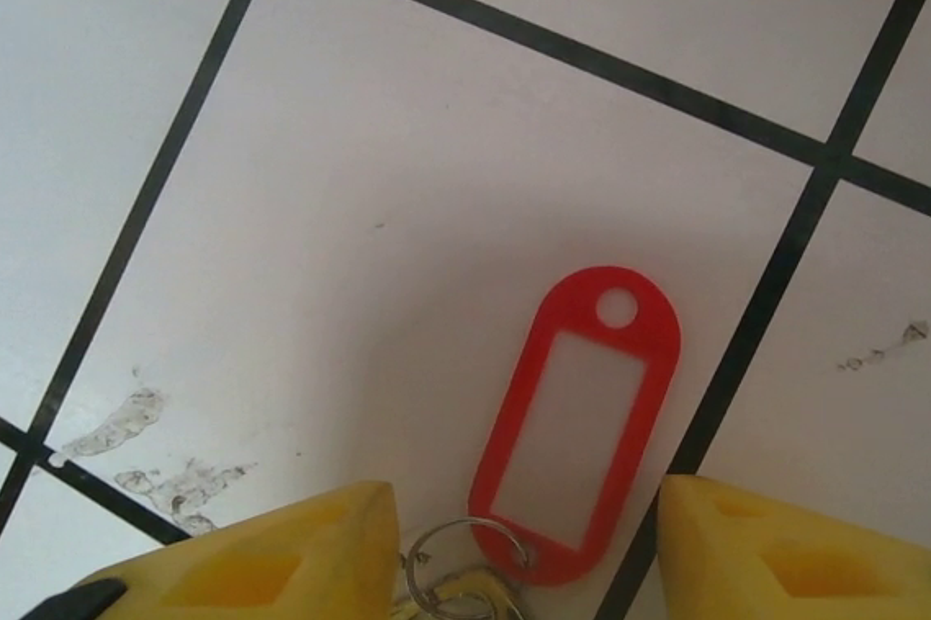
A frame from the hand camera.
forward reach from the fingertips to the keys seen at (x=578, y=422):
0.4 in.
